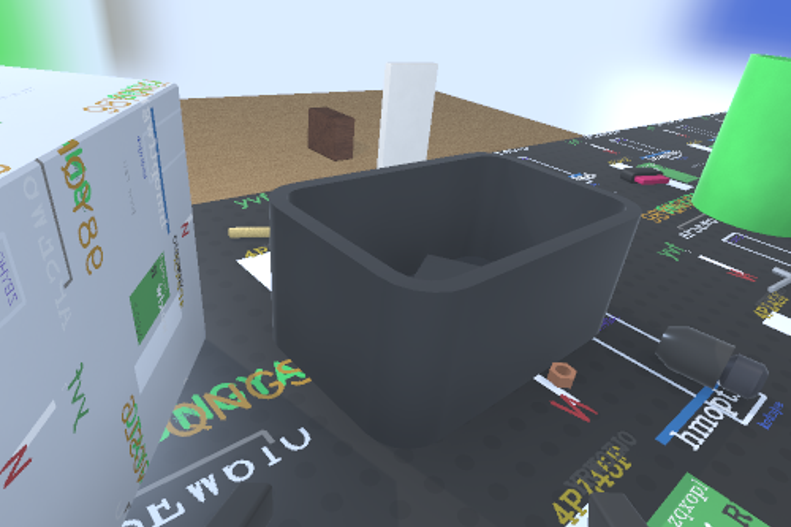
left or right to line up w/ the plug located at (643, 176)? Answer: right
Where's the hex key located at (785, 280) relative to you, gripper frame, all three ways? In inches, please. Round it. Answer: 8 right, then 2 up, then 7 forward
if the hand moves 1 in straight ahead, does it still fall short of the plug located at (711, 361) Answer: Yes.
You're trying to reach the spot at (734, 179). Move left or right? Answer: right
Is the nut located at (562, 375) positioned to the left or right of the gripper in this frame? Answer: right
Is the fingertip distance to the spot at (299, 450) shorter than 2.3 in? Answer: Yes.
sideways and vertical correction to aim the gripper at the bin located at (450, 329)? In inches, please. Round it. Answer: 0 right, then 2 up
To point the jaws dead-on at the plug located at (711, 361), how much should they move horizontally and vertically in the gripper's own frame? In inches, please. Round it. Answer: 4 right, then 1 up
